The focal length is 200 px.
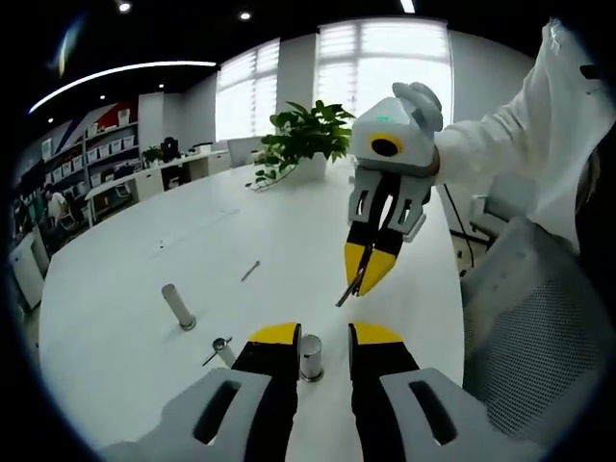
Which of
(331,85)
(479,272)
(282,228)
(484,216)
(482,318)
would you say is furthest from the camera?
(331,85)

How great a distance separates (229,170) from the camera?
3.644 ft

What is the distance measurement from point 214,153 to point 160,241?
9.596ft

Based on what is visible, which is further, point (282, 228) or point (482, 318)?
point (282, 228)

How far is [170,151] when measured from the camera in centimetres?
255.2

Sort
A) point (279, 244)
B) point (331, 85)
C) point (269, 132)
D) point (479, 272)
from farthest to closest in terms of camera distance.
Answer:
1. point (269, 132)
2. point (331, 85)
3. point (279, 244)
4. point (479, 272)

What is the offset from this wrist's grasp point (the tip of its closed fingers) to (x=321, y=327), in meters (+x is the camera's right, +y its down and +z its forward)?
(-0.003, 0.056, 0.115)

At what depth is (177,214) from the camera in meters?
0.529

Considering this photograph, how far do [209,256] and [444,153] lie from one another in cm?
41.7

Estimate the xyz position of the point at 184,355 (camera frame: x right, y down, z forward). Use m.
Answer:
(-0.162, 0.144, 0.167)

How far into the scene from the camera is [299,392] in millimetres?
155

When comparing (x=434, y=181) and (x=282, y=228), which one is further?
(x=282, y=228)

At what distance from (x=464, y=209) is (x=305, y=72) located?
2703 mm

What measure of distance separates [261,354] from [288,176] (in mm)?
869

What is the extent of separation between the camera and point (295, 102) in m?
2.398

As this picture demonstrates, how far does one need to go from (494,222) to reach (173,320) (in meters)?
2.104

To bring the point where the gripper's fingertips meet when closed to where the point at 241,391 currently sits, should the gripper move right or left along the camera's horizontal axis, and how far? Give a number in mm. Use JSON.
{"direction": "left", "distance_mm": 29}

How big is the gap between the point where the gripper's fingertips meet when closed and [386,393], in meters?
0.071

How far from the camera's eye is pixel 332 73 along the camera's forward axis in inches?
80.57

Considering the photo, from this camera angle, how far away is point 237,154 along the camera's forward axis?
149.6 cm

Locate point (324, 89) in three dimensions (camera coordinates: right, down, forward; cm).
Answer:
(4.6, -191.6, 219.0)

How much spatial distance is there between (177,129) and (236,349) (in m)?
5.804

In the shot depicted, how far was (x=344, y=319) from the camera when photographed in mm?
244

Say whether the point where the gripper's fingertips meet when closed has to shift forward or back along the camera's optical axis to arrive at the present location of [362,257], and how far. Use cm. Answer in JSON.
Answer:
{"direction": "forward", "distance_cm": 6.8}

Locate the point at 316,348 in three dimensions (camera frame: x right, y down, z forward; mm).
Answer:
(-4, 90, 142)

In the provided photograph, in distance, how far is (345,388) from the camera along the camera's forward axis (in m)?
0.160

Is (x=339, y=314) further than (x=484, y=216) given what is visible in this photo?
No
